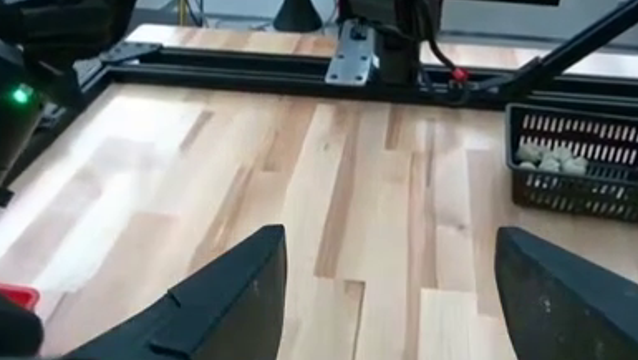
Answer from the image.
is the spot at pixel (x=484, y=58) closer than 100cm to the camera yes
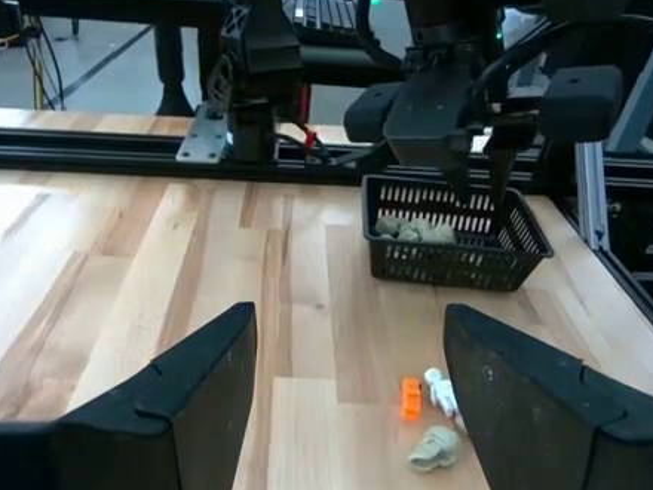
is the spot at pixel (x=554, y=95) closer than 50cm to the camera yes
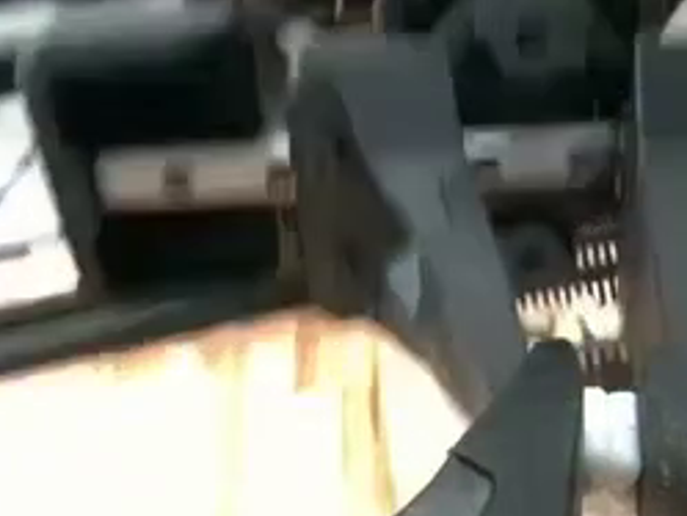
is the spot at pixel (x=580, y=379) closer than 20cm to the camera yes
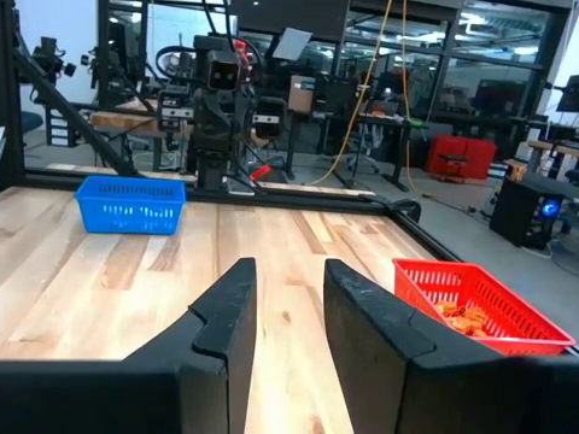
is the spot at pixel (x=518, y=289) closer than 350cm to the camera yes
